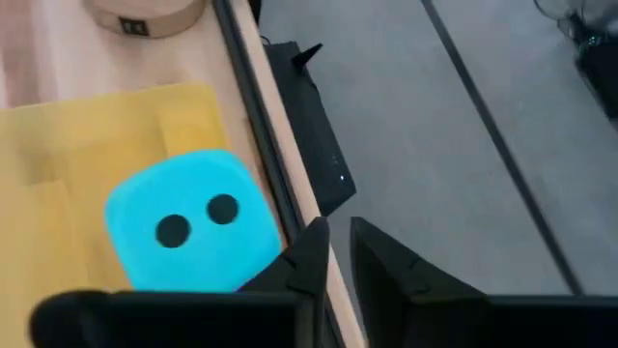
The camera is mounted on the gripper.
Of the cyan die @ (188, 232) and the point at (194, 106), the more remote from the camera is the point at (194, 106).
Of the point at (319, 204) and the point at (484, 192), the more remote from the camera is the point at (484, 192).
Of the point at (280, 260) and the point at (428, 86), the more remote from the camera is the point at (428, 86).
Between the cyan die @ (188, 232) and the point at (484, 192), the distance is 162 cm.
